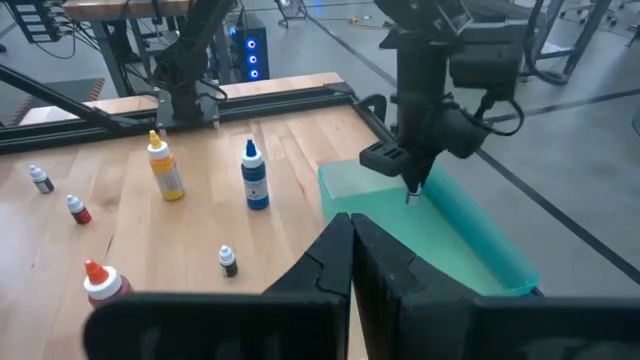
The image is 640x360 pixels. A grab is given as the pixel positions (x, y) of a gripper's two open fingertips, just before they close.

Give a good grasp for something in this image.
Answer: [[230, 165], [274, 157]]

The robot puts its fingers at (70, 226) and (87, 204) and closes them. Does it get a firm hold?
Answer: Yes

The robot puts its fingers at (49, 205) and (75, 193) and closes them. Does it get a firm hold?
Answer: No

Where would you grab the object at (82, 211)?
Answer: [[65, 222], [95, 208]]

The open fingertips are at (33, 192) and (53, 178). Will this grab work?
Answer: Yes

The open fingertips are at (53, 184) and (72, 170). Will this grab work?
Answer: No

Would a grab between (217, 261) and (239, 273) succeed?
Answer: Yes

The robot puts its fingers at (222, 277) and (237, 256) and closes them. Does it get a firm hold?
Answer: Yes

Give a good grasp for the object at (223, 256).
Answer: [[217, 261], [241, 272]]

